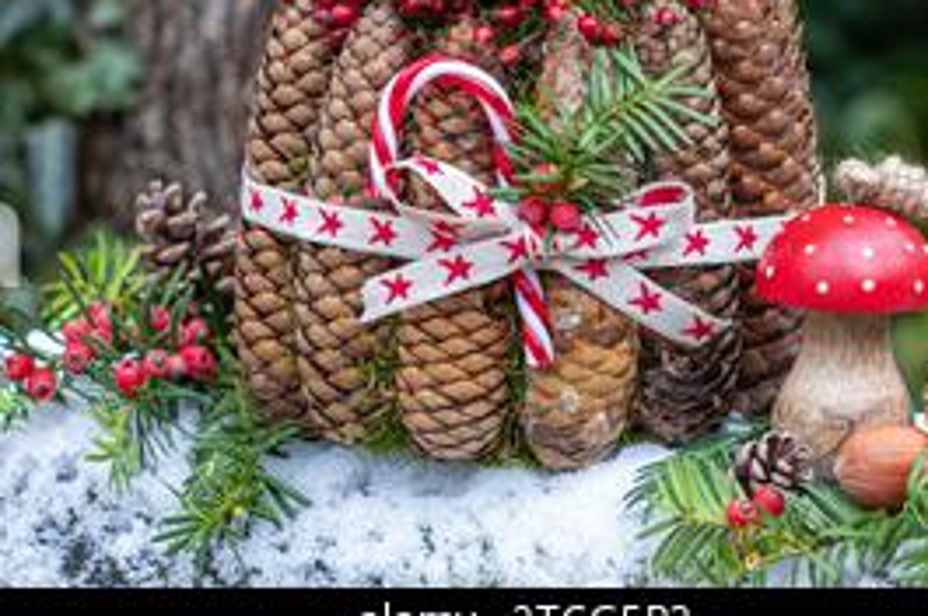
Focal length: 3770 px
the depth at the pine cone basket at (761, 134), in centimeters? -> 101.0 cm
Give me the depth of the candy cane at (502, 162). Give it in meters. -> 0.967 m
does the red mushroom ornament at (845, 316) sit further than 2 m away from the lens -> No
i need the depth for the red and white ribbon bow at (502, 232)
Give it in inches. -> 38.1 in
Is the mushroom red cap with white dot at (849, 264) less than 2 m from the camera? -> Yes
